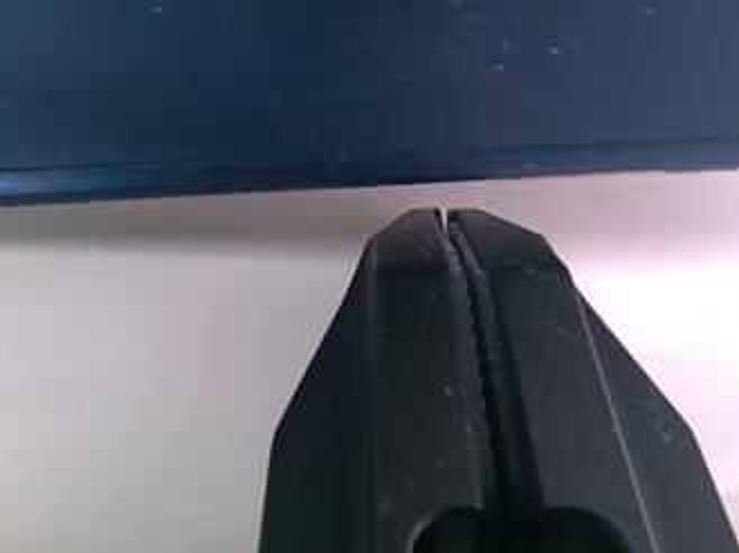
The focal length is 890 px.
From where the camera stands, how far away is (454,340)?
7.1cm

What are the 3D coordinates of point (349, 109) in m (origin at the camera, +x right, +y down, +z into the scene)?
(-0.002, -0.018, 0.092)

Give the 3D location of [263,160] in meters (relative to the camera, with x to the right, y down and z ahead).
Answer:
(-0.011, -0.012, 0.089)

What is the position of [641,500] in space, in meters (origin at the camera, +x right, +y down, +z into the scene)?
(0.018, 0.015, 0.061)

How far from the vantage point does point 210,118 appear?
3.57 inches

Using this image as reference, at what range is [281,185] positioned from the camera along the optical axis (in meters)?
0.090

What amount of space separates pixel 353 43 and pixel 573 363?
0.041 metres

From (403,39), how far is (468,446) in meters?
0.046

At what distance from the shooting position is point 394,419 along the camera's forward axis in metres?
0.064

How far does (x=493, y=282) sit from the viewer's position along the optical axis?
0.247 ft

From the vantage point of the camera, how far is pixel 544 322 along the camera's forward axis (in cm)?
7.1

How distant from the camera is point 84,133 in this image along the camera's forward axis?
87mm

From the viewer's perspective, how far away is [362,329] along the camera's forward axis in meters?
0.072

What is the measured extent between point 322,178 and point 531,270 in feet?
0.083

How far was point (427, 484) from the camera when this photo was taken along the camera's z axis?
60 millimetres
